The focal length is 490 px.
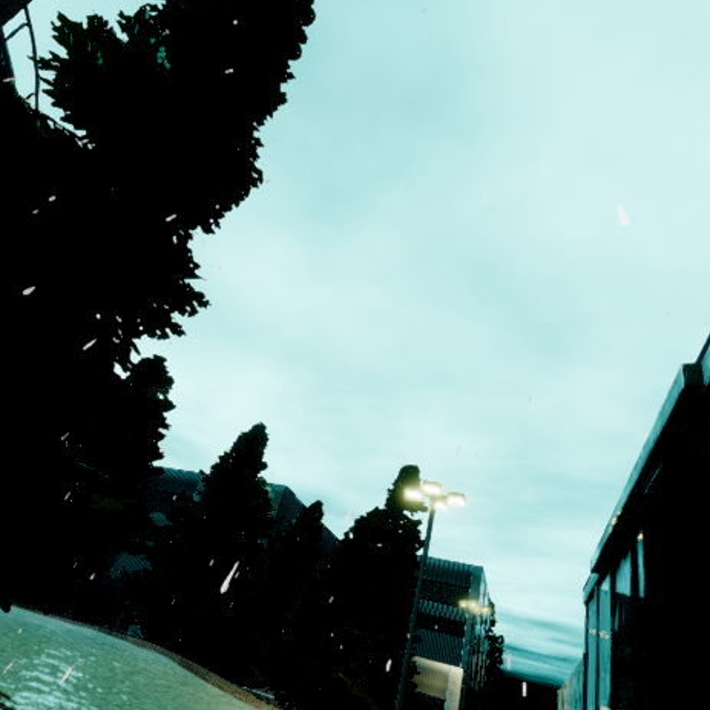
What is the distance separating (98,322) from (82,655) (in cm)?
1067

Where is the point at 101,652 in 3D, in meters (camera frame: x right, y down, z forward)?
(-8.20, 9.67, 14.85)

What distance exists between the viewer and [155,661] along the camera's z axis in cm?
1756

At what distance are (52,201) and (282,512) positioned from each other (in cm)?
3947

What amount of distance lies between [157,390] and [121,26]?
25817 mm

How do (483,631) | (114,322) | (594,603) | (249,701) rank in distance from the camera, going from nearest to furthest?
(594,603) → (114,322) → (249,701) → (483,631)

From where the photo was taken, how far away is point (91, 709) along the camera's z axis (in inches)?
366

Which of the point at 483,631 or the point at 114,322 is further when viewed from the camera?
the point at 483,631

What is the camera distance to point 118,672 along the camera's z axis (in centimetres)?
1333

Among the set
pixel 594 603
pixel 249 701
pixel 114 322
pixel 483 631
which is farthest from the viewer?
pixel 483 631

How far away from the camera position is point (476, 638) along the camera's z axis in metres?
48.9

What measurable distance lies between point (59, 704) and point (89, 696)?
1.47 m

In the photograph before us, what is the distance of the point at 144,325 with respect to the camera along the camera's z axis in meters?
10.9

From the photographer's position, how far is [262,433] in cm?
3369

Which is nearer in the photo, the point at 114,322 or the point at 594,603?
the point at 594,603

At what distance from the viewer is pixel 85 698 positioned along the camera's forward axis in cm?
981

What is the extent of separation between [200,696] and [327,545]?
38.4 m

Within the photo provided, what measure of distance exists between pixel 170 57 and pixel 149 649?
21.5 m

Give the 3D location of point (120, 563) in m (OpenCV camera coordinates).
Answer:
(-21.21, 18.97, 42.13)

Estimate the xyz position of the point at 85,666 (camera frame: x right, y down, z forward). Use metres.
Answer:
(-7.32, 8.47, 12.38)

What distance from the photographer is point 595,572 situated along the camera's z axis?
6.56m

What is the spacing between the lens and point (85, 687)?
10.6 meters
